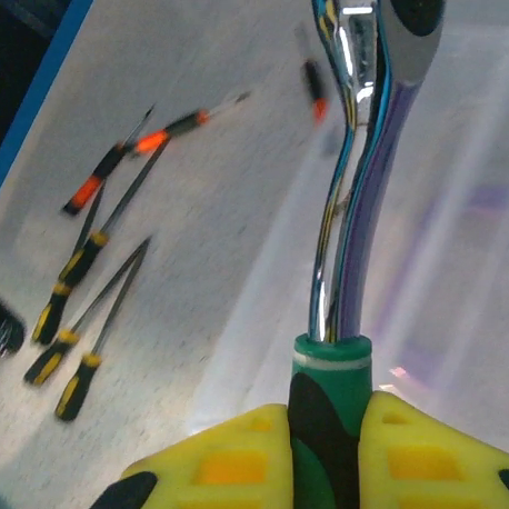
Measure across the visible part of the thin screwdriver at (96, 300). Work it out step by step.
Real span ≈ 16.6 cm
Edge pixels: (30, 383), (147, 238)
Span in the image = √((147 − 30)² + (383 − 238)²) = 186 px
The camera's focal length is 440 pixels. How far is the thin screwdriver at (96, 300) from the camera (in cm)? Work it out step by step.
Depth = focal length × real span ÷ span in the image = 440 × 16.6 ÷ 186 = 39.3 cm
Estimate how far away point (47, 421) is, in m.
0.387
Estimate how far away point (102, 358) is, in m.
0.380
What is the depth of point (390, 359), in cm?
27.3
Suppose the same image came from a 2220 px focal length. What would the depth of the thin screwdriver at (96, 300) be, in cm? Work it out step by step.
Depth = focal length × real span ÷ span in the image = 2220 × 16.6 ÷ 186 = 198.1 cm
